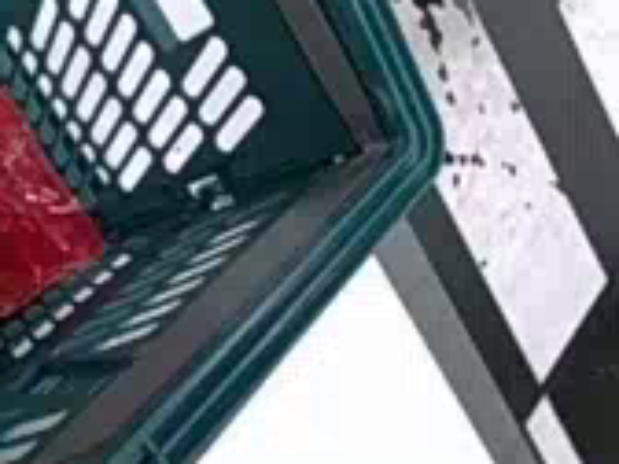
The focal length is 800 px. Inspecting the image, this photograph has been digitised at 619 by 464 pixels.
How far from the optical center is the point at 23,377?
0.20 metres

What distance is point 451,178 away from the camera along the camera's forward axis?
1730 mm

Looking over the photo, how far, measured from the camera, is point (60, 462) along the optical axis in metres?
0.14

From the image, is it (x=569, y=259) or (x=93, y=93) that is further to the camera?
(x=569, y=259)

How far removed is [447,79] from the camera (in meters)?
1.77

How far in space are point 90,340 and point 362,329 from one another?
218 millimetres

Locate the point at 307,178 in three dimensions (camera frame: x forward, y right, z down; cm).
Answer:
(21.4, -0.1, -1.4)

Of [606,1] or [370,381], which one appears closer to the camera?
[370,381]

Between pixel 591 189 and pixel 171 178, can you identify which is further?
pixel 591 189

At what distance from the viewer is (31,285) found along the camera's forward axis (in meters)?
0.25

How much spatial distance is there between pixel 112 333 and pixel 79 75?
97mm

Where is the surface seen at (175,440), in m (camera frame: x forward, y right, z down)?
(0.138, -0.024, 0.037)

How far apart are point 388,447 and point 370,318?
0.06 meters

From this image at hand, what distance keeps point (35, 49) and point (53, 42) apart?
0.01 metres

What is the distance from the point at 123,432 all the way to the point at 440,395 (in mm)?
316

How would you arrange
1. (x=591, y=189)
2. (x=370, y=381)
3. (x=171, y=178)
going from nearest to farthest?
(x=171, y=178) → (x=370, y=381) → (x=591, y=189)

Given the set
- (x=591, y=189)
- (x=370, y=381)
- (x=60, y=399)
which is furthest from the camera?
(x=591, y=189)

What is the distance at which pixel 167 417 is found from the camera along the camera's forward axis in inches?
5.43

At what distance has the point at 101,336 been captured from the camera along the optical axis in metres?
0.20

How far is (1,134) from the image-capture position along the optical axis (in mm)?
244

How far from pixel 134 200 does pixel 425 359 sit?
212 mm

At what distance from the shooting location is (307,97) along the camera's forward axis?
20.2cm

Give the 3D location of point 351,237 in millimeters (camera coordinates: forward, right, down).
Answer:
(176, 8, 1)
